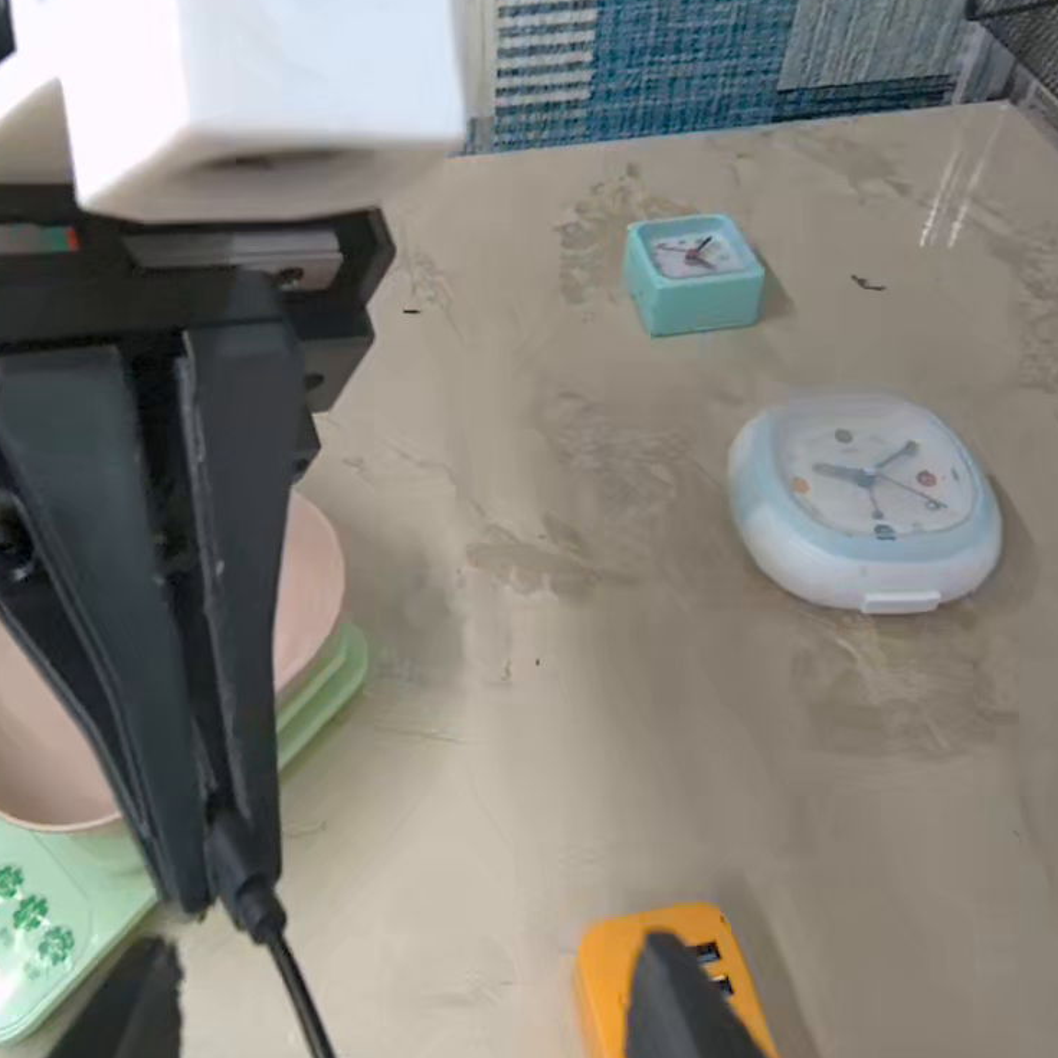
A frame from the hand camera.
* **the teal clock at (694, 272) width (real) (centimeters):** 7.2
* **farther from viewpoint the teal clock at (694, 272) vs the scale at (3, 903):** teal clock
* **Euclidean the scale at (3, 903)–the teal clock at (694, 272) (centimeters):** 41.9
